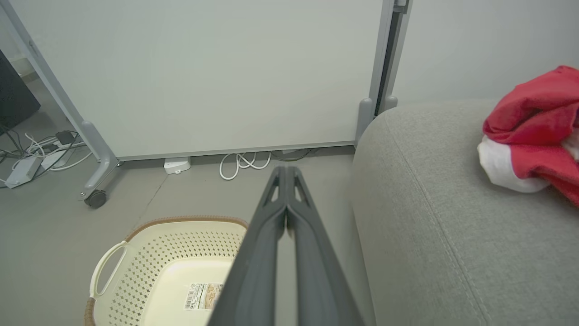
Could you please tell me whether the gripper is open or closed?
The gripper looks closed, with its fingertips together.

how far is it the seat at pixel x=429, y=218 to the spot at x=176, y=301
roughly 551 mm

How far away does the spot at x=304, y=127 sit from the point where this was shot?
roughly 769 mm

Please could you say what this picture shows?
The picture shows a gripper above a grey floor, with a cream basket, a grey upholstered piece of furniture holding red and white cloth, and white panels behind.

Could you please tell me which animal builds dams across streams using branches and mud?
Beavers build dams from branches and mud.

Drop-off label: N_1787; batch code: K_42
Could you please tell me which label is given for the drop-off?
N_1787

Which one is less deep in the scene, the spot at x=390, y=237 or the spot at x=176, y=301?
the spot at x=390, y=237

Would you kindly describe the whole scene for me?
A gripper points into a room with a grey floor, where a cream plastic basket sits at the lower left and a grey upholstered piece of furniture stands on the right with red and white fabric on it. Behind them are large white panels on a grey frame, with a caster visible at the left. White and dark cables lie on the floor near the panels.

